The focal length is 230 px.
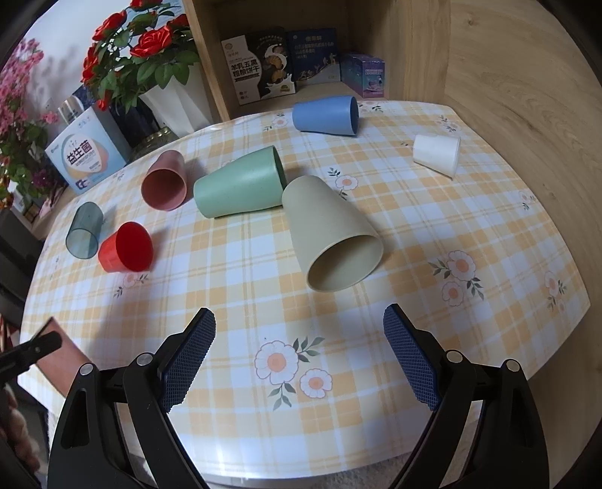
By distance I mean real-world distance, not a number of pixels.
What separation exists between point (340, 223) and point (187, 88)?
0.448 m

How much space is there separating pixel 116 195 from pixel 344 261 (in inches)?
19.47

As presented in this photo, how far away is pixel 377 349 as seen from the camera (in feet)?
0.591

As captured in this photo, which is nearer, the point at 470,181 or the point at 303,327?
the point at 303,327

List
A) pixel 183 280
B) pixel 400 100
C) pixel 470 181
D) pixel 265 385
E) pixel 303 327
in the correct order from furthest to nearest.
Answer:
pixel 400 100
pixel 470 181
pixel 183 280
pixel 303 327
pixel 265 385

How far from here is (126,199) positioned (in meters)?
0.371

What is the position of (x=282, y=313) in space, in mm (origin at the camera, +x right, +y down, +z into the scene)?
(-13, 59, 211)

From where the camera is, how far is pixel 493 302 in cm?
17.7

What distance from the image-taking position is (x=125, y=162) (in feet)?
1.718

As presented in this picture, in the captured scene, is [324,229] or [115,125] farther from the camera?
[115,125]

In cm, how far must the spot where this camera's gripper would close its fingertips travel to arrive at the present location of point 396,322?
5.5

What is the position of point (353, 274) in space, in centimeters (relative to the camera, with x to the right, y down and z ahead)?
(5.3, 2.3, 21.5)

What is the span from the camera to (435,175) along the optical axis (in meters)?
0.287

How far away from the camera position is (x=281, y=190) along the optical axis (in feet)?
0.794

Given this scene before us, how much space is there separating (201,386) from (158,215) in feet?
0.862

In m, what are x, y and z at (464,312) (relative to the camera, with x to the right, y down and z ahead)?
(0.165, 0.061, 0.181)

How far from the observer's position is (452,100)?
0.394 metres

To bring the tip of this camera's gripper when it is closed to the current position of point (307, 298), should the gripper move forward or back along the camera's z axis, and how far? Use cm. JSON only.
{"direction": "forward", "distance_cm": 8.7}

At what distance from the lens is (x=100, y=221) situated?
327mm

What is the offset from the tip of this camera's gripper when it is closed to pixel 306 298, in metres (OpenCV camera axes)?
(0.007, 0.009, 0.087)

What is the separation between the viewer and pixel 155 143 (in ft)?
1.862

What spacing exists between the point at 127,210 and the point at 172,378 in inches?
16.04

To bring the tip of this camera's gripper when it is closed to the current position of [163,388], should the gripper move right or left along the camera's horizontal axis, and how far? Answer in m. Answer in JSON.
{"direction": "left", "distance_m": 0.047}

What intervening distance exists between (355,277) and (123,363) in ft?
0.927

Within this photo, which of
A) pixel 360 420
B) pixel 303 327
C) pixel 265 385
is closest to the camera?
pixel 360 420

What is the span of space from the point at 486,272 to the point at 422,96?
0.476m

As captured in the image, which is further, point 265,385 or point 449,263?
point 449,263
